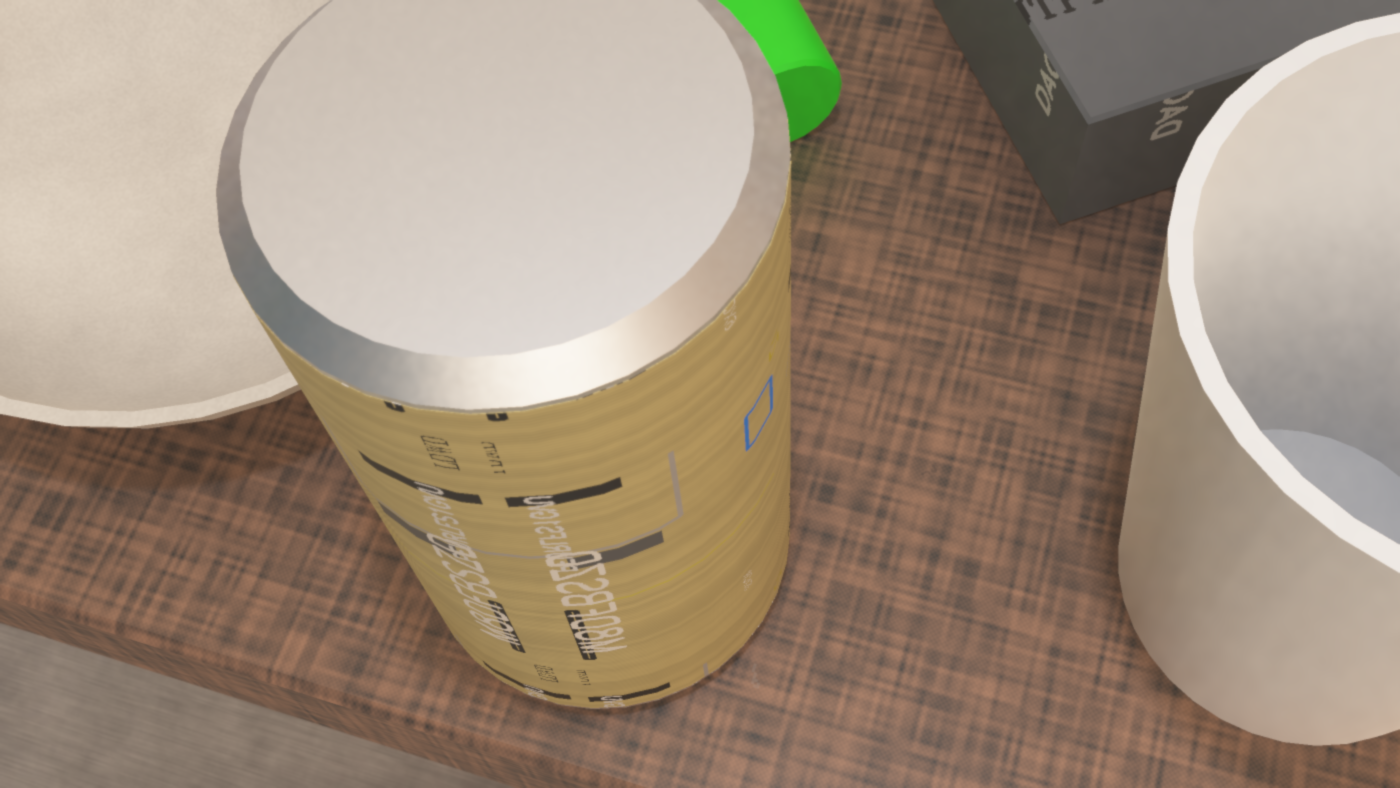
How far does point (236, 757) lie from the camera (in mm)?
1096

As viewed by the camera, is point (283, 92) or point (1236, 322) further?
point (1236, 322)

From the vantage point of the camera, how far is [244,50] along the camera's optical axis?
33.1 cm

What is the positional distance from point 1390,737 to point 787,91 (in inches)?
6.33

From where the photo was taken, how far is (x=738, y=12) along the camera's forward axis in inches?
11.84

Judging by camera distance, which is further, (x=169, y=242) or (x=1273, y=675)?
(x=169, y=242)

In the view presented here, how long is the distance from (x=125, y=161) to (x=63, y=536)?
0.084 metres

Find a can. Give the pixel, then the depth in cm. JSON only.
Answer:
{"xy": [539, 315], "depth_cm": 15.8}

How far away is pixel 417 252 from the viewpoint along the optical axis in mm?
162

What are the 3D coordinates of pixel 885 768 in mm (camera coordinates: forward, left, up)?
(256, -31, -63)

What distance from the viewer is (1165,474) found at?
8.16 inches

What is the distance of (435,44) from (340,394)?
0.043m

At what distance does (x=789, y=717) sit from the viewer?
0.260 meters

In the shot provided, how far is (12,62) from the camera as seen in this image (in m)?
0.319

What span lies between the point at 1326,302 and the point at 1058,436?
0.182ft

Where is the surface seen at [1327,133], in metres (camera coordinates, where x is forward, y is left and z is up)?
(0.212, -0.088, 0.037)

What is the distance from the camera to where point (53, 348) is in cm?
29.1

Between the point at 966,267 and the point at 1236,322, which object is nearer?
the point at 1236,322
